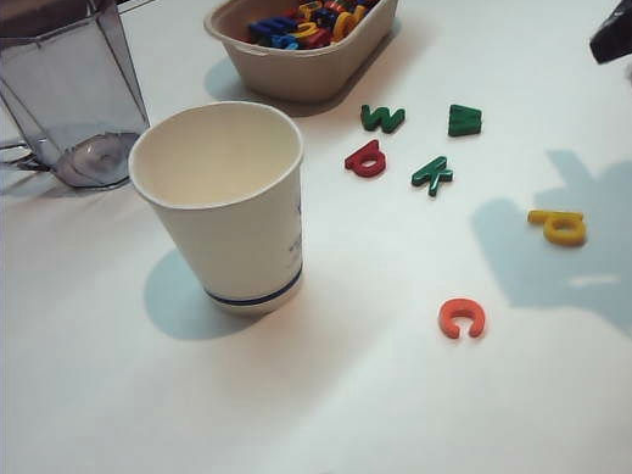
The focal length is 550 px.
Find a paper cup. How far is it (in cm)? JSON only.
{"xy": [214, 169], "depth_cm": 27.8}
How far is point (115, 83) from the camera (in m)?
0.315
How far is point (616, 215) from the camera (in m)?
0.339
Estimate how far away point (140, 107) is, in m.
0.343
